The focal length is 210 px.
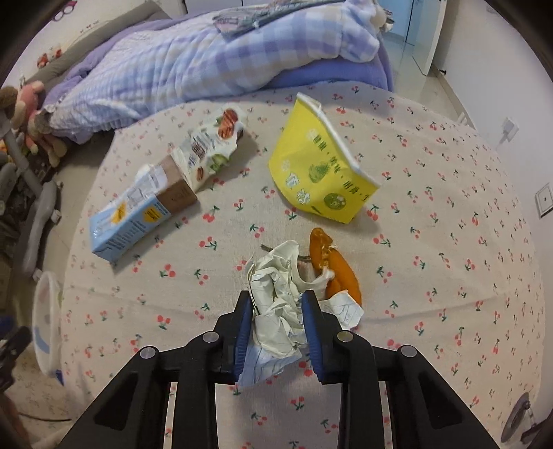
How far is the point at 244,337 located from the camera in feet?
0.281

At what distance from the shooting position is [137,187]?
16.8 centimetres

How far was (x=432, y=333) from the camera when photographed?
0.138m

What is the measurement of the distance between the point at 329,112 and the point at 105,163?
0.373 metres

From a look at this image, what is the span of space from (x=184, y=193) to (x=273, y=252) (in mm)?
103

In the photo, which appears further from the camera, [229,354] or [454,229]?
[454,229]

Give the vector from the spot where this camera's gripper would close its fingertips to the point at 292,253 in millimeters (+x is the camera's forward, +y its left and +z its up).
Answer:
(14, -9, 29)

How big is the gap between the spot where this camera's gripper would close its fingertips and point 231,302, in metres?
0.049

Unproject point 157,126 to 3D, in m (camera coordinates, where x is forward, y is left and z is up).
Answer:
(0.262, 0.192, 0.185)

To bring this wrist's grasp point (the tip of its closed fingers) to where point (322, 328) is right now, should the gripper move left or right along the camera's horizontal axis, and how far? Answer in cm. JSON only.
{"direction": "right", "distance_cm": 1.8}

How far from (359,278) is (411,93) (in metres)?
1.427

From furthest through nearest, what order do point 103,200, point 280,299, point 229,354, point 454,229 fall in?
1. point 103,200
2. point 454,229
3. point 280,299
4. point 229,354

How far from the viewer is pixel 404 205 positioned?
18.5cm

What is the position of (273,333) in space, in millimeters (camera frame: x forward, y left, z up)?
(105, 3, -47)

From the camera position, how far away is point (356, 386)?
52 millimetres

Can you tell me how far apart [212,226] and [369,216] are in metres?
0.142

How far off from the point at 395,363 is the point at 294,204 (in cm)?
14.1

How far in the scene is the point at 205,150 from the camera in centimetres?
19.7

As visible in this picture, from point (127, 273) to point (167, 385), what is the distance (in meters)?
0.156

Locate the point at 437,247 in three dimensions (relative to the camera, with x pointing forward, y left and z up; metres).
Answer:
(0.165, -0.155, -0.005)

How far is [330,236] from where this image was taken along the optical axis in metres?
0.174

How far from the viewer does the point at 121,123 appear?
0.439 m

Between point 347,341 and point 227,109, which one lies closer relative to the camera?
point 347,341

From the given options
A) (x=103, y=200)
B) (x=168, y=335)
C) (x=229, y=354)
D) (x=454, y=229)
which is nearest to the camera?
(x=229, y=354)

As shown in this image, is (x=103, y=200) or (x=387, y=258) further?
(x=103, y=200)

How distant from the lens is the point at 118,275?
173mm

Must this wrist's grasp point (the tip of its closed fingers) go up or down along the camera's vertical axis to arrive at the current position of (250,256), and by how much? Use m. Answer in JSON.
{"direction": "up", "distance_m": 0.025}
